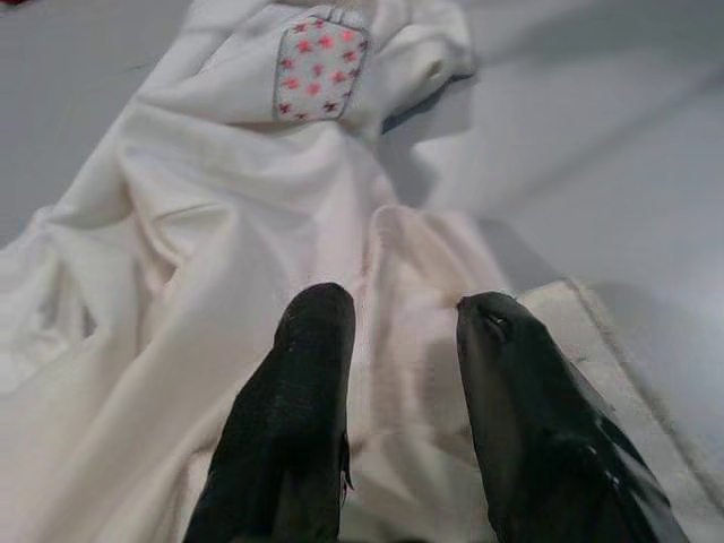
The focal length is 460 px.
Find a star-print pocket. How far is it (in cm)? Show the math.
Pixel: (318, 70)
Opposite edges: (276, 62), (362, 68)
Size in pixels = √((362 - 276)² + (68 - 62)²) = 86 px
Physical size ≈ 3.5 cm
Distance = focal length × physical size / size in pixels = 460 × 3.5 / 86 = 18.7 cm
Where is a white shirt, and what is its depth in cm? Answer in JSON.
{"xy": [205, 260], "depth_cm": 14.6}
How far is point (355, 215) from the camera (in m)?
0.171
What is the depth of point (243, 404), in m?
0.066
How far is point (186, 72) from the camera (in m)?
0.200
